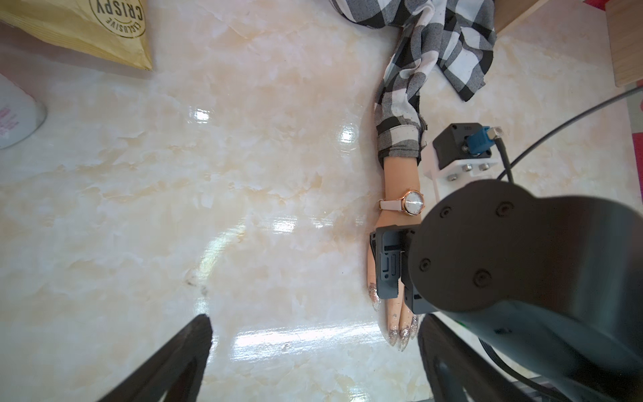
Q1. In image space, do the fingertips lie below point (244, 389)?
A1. No.

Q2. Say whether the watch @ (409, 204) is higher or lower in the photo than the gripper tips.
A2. The watch @ (409, 204) is higher in the photo.

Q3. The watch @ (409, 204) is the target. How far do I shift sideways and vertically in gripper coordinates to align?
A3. In the gripper's frame, pointing the fingers straight at the watch @ (409, 204) calls for a shift of 4.3 in right and 1.6 in down.

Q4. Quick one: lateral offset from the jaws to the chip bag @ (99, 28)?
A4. 8.5 in left to line up with the chip bag @ (99, 28).

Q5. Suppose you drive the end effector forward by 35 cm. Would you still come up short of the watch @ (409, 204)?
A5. No

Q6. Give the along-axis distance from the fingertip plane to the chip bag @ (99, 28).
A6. 8.1 in.

